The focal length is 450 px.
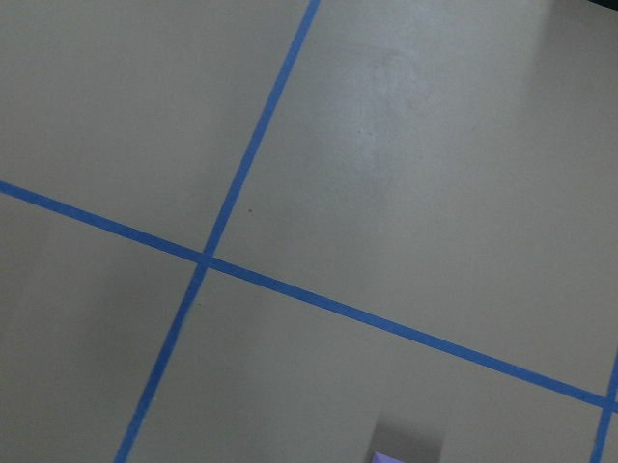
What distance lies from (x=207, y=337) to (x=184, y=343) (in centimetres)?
2.0

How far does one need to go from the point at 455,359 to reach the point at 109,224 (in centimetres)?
33.6

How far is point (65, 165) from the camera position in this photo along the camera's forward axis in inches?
15.86

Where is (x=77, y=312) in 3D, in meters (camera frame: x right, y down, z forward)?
(-0.200, 0.071, 0.385)

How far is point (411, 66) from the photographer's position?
447 millimetres

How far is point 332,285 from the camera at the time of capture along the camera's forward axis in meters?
0.408

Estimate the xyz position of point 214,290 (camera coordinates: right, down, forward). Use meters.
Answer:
(-0.084, 0.055, 0.398)

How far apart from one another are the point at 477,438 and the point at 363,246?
20.0cm

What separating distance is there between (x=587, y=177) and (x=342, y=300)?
0.278 meters

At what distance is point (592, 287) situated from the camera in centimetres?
42.9

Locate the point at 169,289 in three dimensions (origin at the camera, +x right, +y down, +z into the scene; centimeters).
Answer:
(-12.4, 5.3, 39.5)

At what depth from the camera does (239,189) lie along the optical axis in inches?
16.28

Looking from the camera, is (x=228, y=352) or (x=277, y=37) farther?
(x=277, y=37)

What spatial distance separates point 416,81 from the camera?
1.459 ft

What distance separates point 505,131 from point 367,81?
14.7cm

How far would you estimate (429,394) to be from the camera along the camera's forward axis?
0.401 meters

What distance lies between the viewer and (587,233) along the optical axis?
0.437 m

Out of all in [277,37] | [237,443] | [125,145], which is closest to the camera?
[237,443]

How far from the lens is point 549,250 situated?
0.431m

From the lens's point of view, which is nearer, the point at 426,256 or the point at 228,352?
the point at 228,352

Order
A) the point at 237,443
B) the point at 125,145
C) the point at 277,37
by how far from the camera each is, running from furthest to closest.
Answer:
the point at 277,37
the point at 125,145
the point at 237,443

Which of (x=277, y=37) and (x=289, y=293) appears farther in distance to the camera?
(x=277, y=37)

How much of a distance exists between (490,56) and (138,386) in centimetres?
46.1
